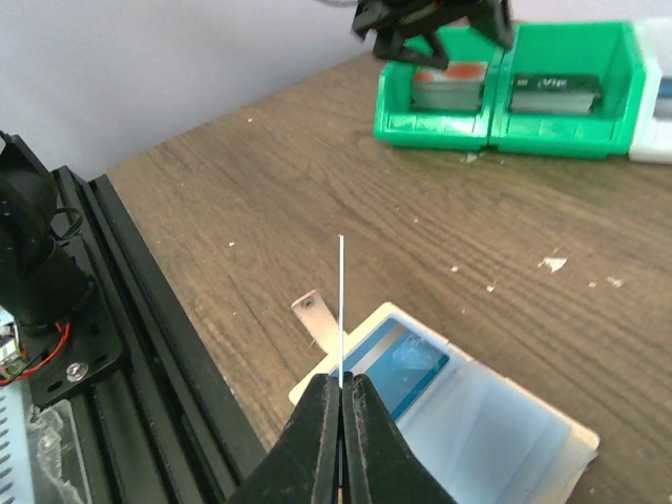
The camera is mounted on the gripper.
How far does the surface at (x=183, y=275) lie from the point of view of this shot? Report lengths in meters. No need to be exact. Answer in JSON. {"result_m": 0.38}
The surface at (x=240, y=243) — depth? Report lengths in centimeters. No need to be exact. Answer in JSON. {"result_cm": 40}
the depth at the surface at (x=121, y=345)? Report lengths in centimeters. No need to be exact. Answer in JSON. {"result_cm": 32}
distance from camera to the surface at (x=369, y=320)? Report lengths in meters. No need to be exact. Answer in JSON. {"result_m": 0.31}
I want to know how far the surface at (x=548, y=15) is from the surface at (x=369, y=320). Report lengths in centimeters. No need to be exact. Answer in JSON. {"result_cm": 65}
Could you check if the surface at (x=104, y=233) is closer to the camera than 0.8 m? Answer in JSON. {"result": true}
